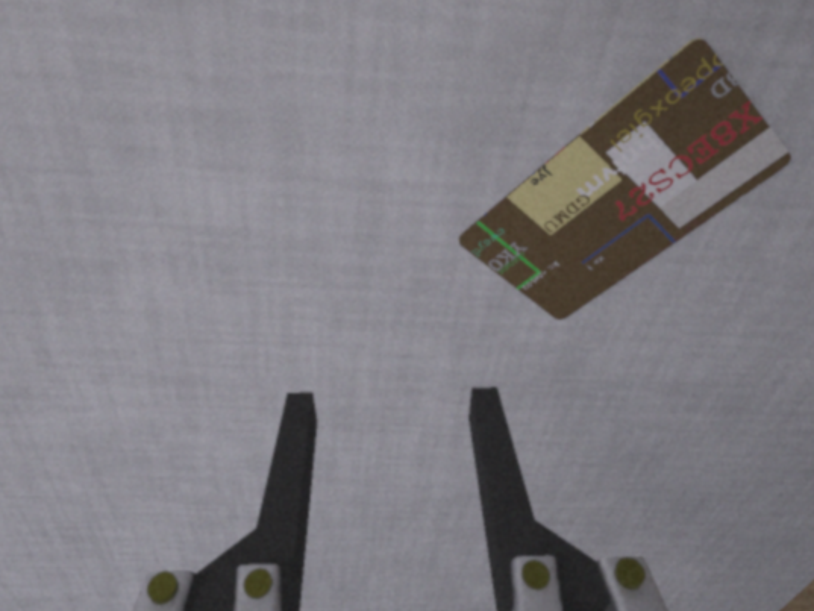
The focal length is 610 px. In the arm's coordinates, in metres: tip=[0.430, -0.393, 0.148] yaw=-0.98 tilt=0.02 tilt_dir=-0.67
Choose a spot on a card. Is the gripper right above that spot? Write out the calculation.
Card: pixel (629, 184)
Spot straight below the gripper: (384, 226)
Offset right in the image ≈ 0.073 m
Offset up in the image ≈ 0.014 m
Image right, in the arm's axes = (cos(yaw), sin(yaw)) = (cos(-0.98), sin(-0.98)) = (0.557, -0.830)
Image up, in the arm's axes = (-sin(yaw), cos(yaw)) = (0.830, 0.557)
Move = offset right × image right + offset up × image up = 0.073 × (0.557, -0.830) + 0.014 × (0.830, 0.557) = (0.052, -0.053) m
New position = tip + move = (0.430, -0.393) + (0.052, -0.053) = (0.482, -0.446) m
Distance to move = √(0.052² + (-0.053)²) = 0.074 m
Lined up (within 0.02 m)? 0.074 ≥ 0.02, so no
